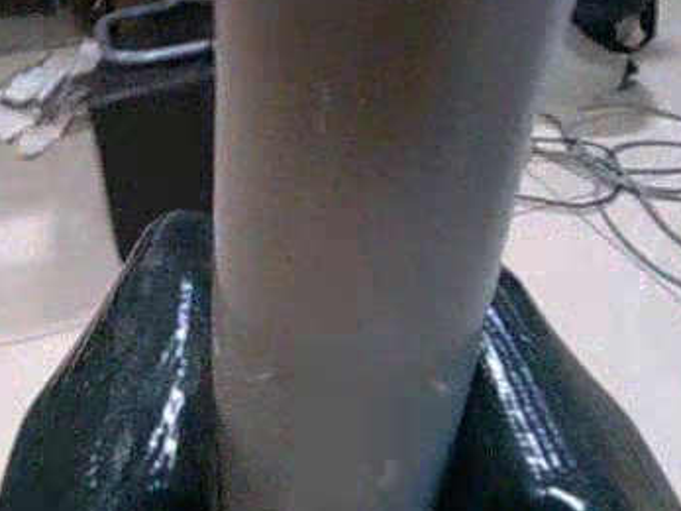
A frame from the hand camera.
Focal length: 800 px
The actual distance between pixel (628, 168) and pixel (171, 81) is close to 0.793 m.
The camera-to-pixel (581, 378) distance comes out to 0.071 m.
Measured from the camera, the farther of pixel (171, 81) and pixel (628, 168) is pixel (628, 168).
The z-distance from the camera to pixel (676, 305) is 1.161 m.
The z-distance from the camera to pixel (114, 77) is 1.074 m.
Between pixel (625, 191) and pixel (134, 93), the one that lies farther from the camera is pixel (625, 191).
